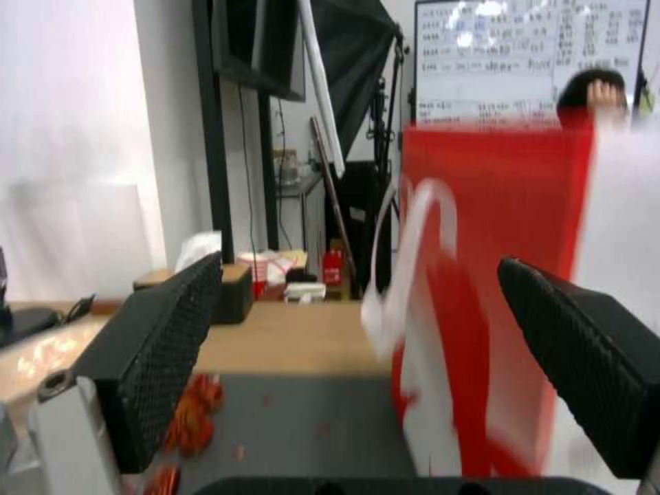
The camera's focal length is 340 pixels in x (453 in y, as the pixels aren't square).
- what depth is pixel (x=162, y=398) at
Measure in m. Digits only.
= 0.084
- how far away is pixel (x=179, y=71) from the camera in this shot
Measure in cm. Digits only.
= 85.1
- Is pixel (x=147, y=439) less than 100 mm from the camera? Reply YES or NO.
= YES
